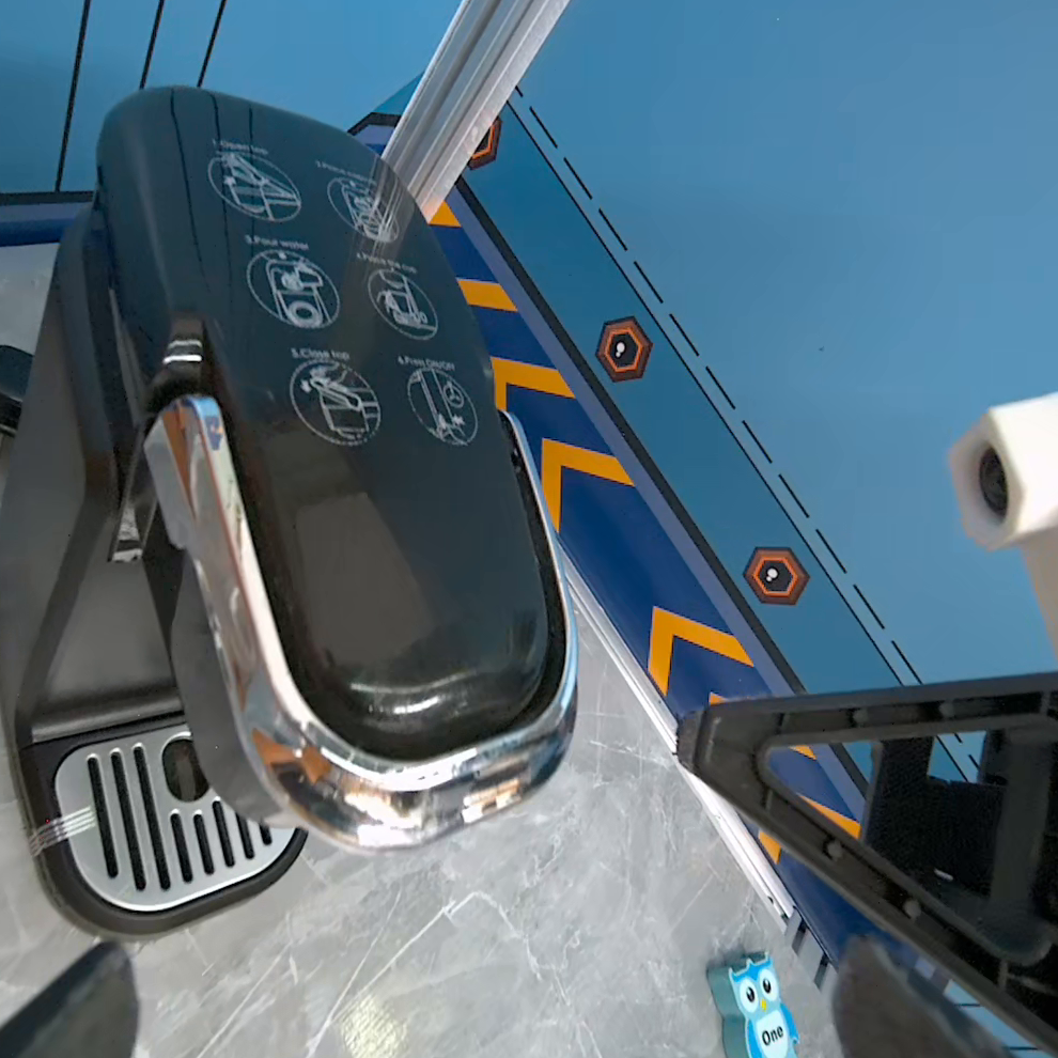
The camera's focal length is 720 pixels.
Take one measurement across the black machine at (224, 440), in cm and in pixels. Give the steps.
True span ≈ 18.0 cm
Edges: (133, 96), (330, 838)
Apparent span = √((330 - 133)² + (838 - 96)²) = 768 px
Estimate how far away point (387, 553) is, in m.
0.165
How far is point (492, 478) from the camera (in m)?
0.194
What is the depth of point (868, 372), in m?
0.458
